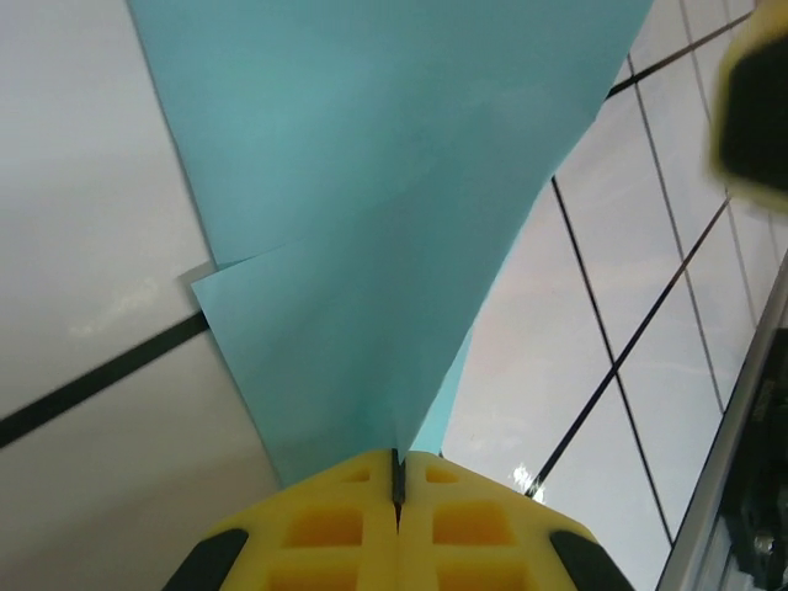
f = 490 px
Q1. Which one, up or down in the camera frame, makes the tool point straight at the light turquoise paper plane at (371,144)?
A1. up

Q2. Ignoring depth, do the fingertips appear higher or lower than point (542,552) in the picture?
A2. higher

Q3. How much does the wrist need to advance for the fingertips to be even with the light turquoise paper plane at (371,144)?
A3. about 5 cm

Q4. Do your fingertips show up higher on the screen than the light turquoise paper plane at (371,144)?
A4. no

